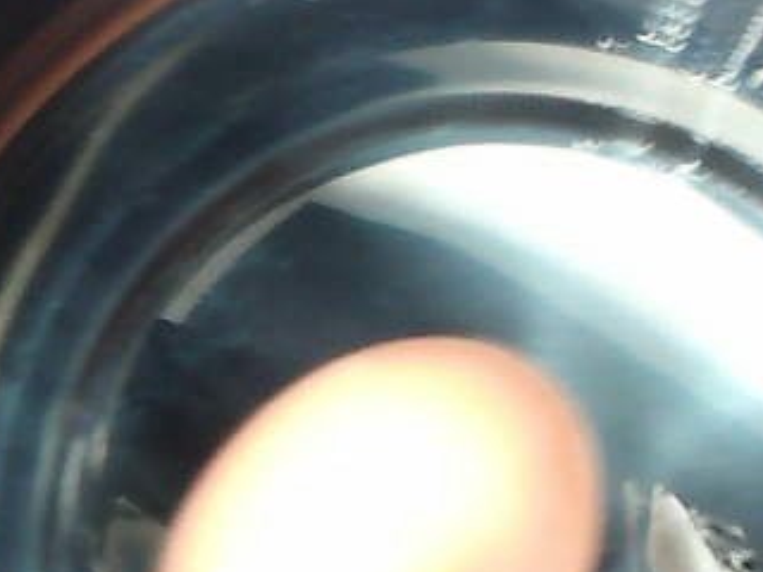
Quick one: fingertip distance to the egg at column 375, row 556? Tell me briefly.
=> The egg at column 375, row 556 sits 2.9 cm from the gripper's fingertips.
